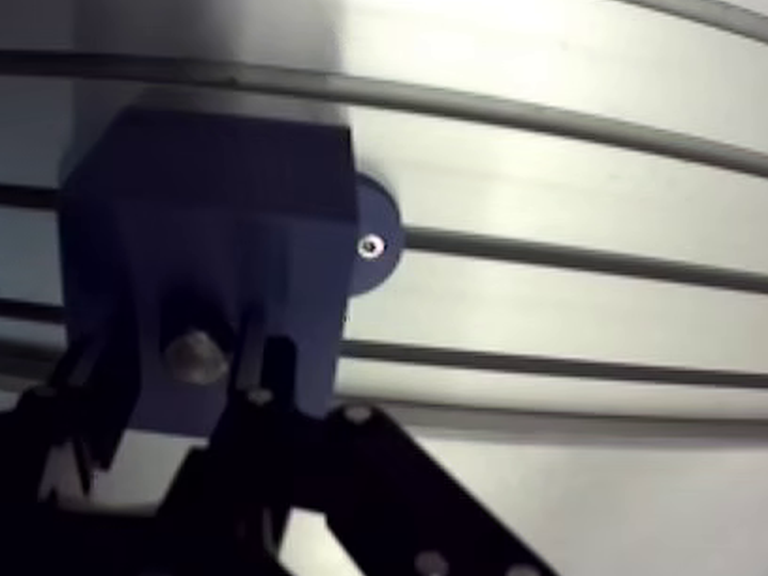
Q: the shiny bolt seen at (194,352) how wide
Use centimetres.
A: 1.6
Q: How far off is the shiny bolt seen at (194,352) from whoever took this picture, in centimetres?
A: 17.8
